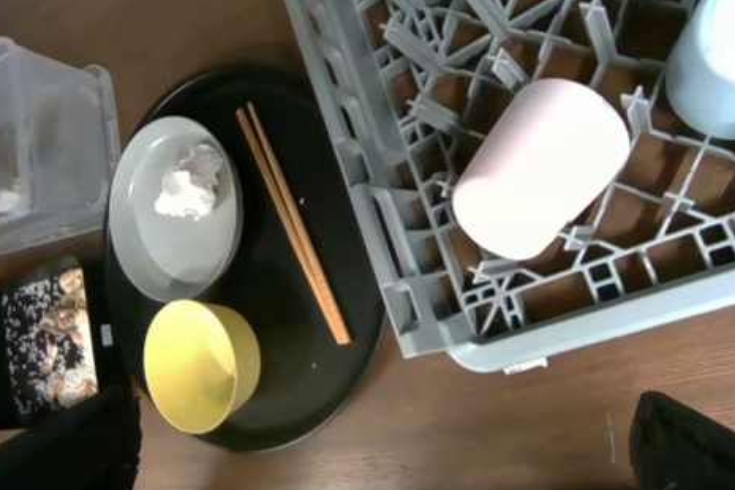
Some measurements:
Tell me the along-axis distance from the gripper's tips to the rack at (403, 245). Use cm. Format: JSON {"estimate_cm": 23.0}
How far in front of the end effector tip, along its axis, is the pink cup at (538, 166) (cm)? Format: JSON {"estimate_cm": 18.4}
If the gripper were to line up with the pink cup at (538, 166), would it shift left or right? Format: JSON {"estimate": "right"}
how far left or right do the fingers have to go to be in line with the rack at (403, 245)
Use cm. Format: JSON Positive means left. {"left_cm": -1.2}
